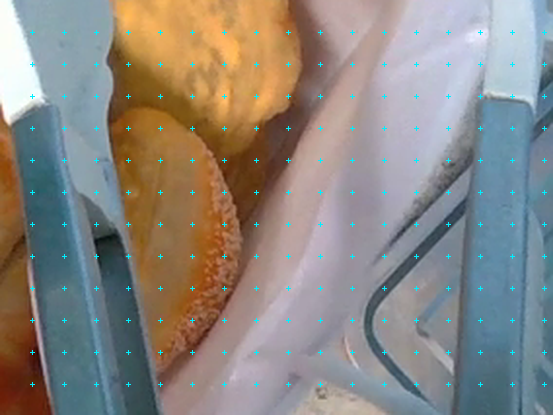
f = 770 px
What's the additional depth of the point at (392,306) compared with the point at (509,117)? 324 mm
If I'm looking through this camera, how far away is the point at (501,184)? 87 mm
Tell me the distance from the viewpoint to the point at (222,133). 299 mm
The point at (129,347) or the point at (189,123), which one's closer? The point at (129,347)
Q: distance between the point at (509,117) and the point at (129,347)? 54 mm
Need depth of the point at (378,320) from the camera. 411 mm
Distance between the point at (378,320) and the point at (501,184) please 331 mm
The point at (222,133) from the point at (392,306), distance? 165 mm
